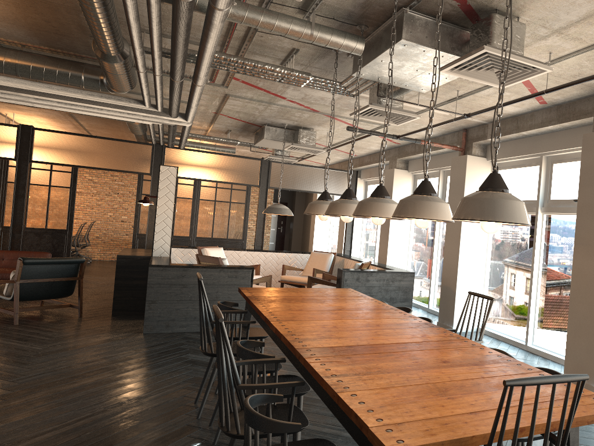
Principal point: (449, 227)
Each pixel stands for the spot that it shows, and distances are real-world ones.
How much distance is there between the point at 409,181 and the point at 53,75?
231 inches

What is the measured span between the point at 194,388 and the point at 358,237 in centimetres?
825

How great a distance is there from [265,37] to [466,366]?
346cm

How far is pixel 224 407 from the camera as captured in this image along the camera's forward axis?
7.53 ft

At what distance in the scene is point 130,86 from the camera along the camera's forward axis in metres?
5.20

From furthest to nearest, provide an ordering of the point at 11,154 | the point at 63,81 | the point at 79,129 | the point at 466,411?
the point at 79,129, the point at 11,154, the point at 63,81, the point at 466,411

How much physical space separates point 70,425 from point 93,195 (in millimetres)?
11874

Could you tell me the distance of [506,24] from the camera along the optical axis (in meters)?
3.43

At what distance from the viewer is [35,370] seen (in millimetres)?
4224

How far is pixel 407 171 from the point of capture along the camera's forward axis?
9.83m

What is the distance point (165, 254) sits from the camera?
6.84m

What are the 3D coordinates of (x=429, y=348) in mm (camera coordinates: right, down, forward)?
(-121, 727, 2908)

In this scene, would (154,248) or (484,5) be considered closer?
(484,5)

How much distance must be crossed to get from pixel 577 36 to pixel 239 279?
497 centimetres

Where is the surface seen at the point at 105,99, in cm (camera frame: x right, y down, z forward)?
(-406, -151, 567)

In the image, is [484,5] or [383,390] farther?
[484,5]

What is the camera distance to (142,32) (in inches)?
173

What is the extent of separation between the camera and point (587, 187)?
5.13m

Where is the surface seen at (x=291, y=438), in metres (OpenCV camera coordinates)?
(-1.08, 1.44, 3.31)

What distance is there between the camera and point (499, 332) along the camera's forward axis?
23.3 ft

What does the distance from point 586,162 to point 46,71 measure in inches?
227

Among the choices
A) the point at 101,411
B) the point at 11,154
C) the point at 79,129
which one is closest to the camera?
the point at 101,411

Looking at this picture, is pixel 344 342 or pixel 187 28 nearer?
pixel 344 342
